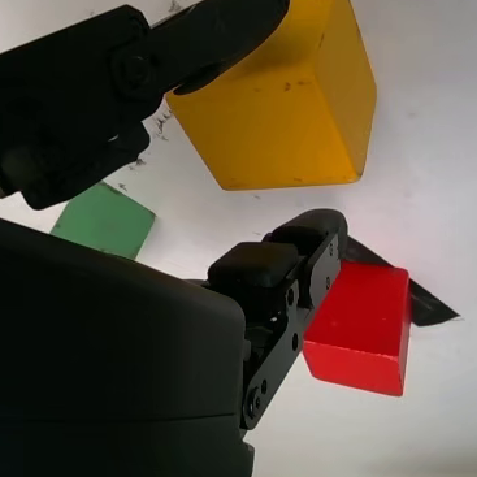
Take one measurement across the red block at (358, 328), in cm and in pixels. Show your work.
Actual size ~ 6.0 cm
Opposite edges: (351, 386), (366, 266)
Size in the image = sqrt((366 - 351)**2 + (386 - 266)**2) = 121 px
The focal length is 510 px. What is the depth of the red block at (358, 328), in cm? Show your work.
Distance from the camera = focal length * actual size / size in the image = 510 * 6.0 / 121 = 25.3 cm
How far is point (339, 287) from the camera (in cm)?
25.9
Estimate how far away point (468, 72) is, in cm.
17.6
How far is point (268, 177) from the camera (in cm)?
17.0
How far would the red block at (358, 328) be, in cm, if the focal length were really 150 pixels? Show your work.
Distance from the camera = focal length * actual size / size in the image = 150 * 6.0 / 121 = 7.4 cm
